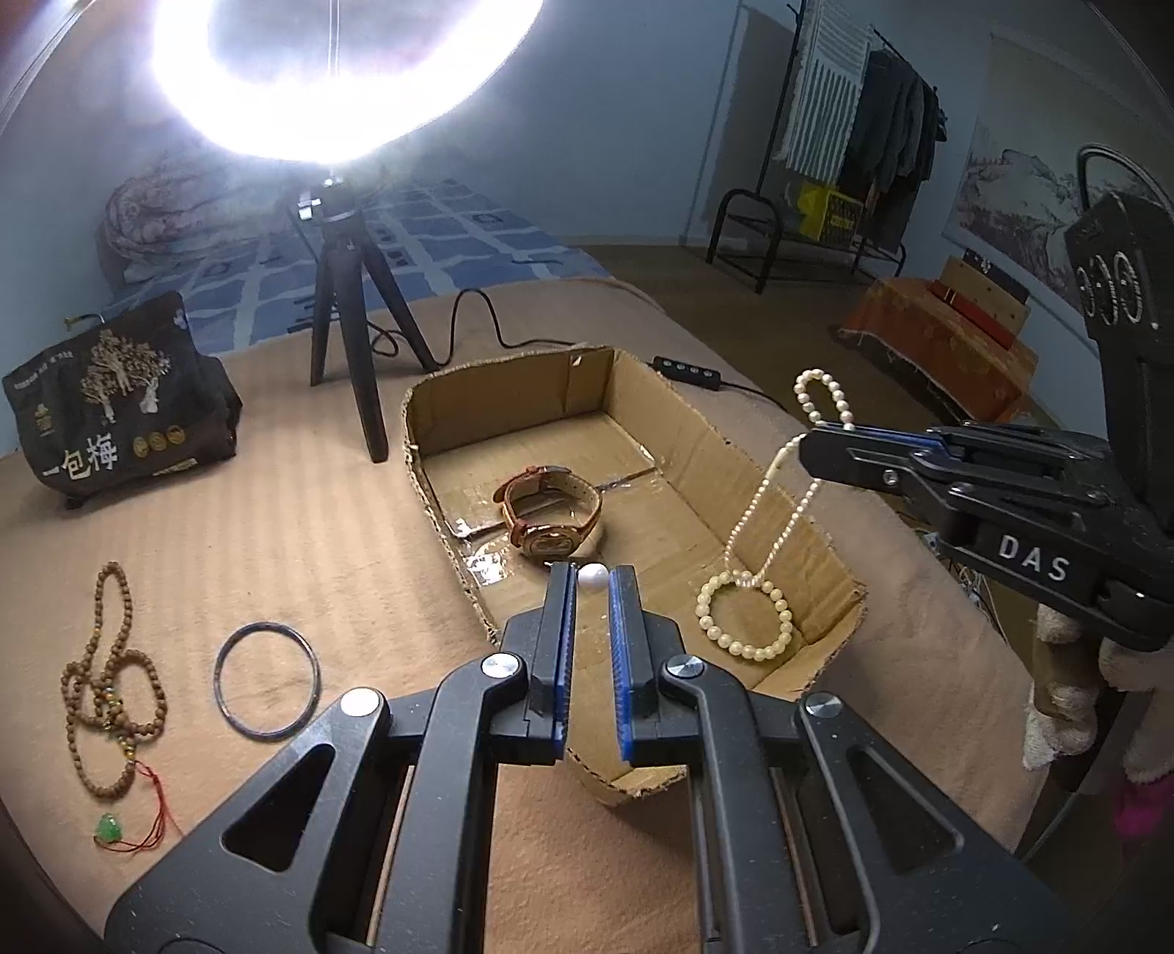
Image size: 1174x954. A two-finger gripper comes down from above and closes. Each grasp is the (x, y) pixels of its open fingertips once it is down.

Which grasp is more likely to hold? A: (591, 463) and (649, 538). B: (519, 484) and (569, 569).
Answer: B

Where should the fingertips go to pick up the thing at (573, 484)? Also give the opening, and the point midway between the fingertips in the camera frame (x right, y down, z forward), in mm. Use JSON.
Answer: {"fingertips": [[476, 513], [614, 526]], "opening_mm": 85, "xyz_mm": [-26, 35, 274]}

